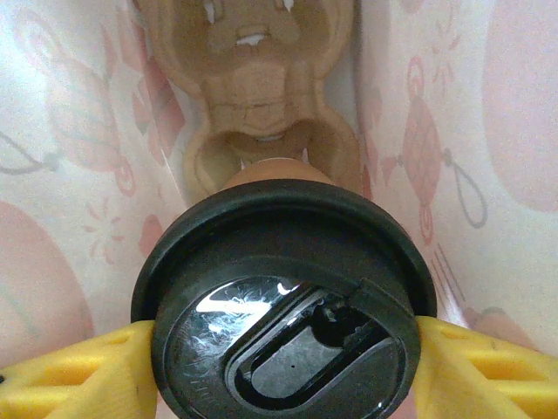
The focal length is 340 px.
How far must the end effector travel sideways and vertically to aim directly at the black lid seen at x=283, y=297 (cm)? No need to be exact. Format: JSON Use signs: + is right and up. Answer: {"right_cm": 0, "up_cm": 2}
